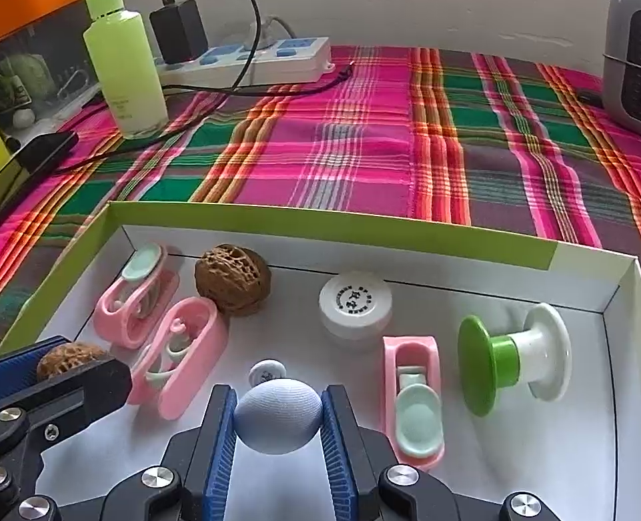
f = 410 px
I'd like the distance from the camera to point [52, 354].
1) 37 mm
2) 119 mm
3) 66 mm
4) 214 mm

2)

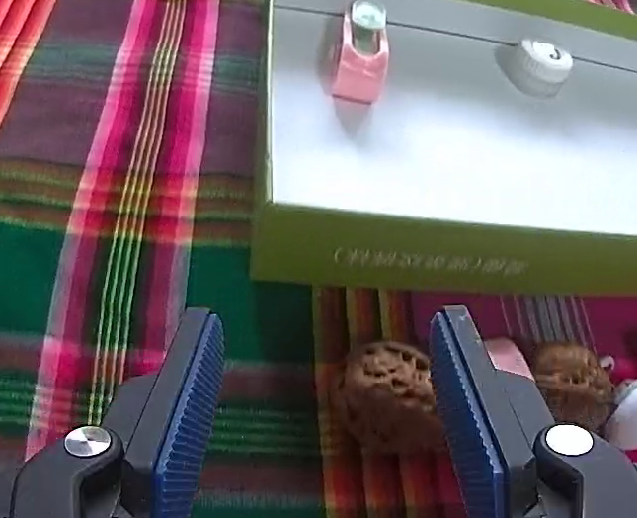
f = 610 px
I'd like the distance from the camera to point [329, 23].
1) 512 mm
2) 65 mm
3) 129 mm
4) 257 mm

4)

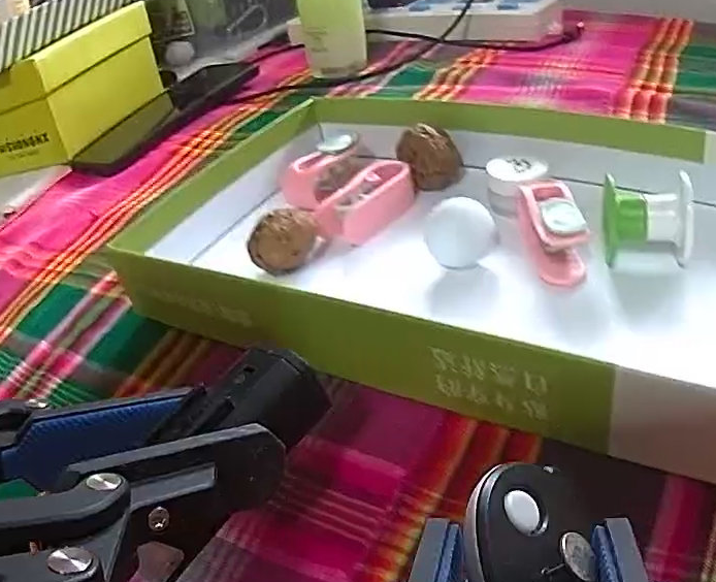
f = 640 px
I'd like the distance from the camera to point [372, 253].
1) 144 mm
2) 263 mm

2)

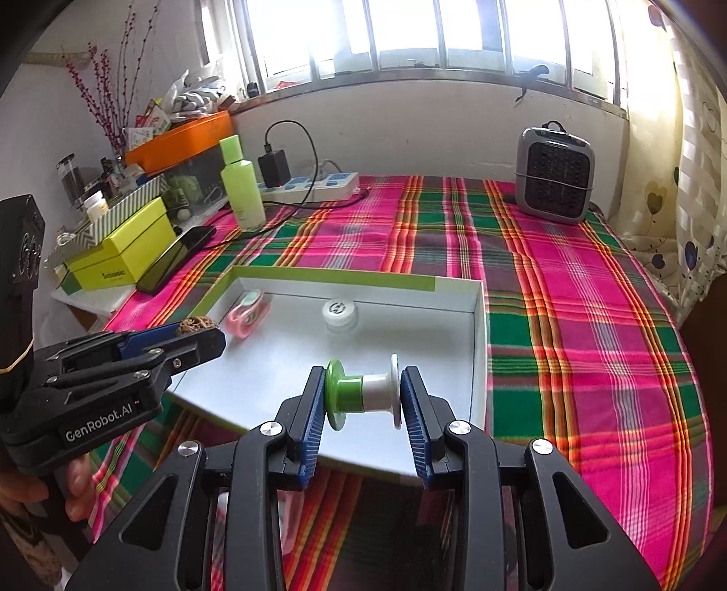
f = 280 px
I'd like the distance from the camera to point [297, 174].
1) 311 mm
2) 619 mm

2)

